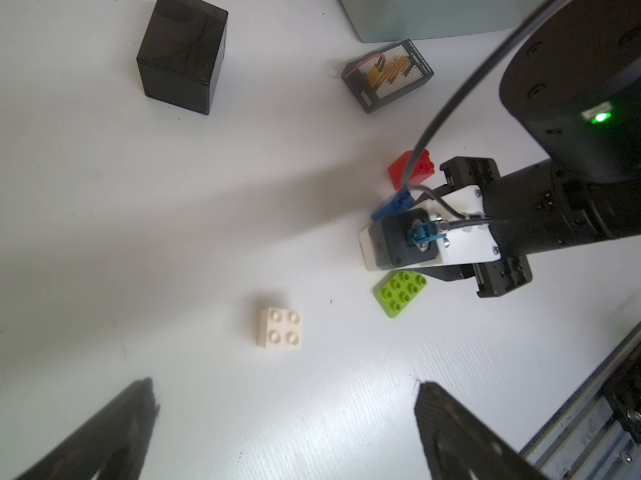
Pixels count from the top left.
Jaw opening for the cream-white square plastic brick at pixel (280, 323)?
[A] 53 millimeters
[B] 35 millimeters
B
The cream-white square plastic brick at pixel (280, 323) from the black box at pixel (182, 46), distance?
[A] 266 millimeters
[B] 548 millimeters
A
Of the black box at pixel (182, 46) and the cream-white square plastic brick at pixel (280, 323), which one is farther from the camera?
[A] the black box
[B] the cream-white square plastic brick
A
